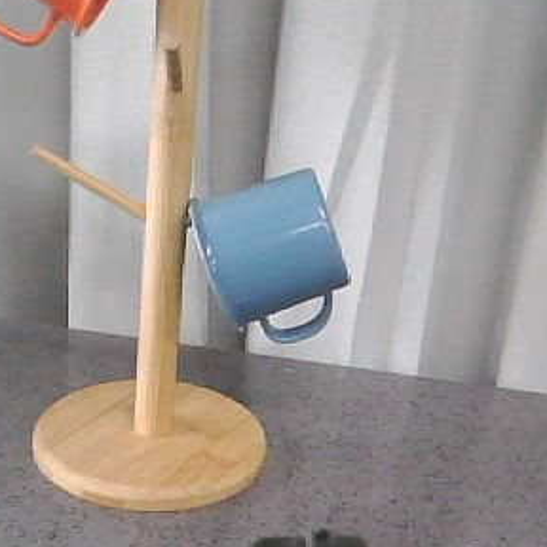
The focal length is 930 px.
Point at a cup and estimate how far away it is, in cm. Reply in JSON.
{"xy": [266, 240], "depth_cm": 46.4}
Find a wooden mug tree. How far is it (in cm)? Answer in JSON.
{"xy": [149, 443], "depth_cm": 52.3}
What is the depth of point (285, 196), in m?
0.471
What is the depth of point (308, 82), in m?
0.596
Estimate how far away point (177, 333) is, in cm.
51.3
